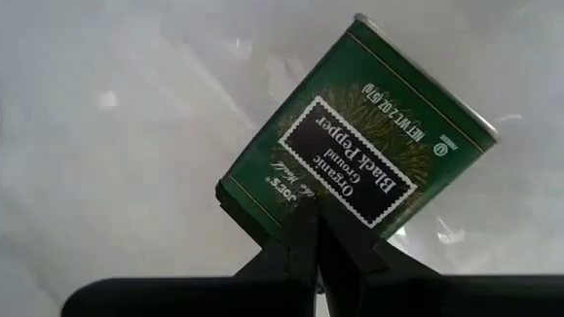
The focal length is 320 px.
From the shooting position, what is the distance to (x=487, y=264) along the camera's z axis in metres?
0.121

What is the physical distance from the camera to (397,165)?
97 millimetres

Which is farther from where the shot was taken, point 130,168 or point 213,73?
point 130,168

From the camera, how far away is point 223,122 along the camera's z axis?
0.454 ft

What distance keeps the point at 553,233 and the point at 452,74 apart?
69 millimetres

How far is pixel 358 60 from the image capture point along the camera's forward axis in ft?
0.316

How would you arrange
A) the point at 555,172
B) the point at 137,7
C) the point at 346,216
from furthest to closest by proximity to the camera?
1. the point at 137,7
2. the point at 555,172
3. the point at 346,216

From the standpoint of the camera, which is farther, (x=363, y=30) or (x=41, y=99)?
(x=41, y=99)

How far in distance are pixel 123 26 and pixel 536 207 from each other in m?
0.184

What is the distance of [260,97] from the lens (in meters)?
0.132

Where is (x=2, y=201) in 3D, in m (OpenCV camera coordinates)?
(-0.161, 0.025, 0.182)

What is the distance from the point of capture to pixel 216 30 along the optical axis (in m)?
0.132

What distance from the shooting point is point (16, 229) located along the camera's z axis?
7.23 inches

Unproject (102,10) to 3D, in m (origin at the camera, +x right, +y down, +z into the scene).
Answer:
(-0.082, -0.068, 0.144)

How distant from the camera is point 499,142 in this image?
11.2cm

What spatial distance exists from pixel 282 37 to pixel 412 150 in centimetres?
6.7
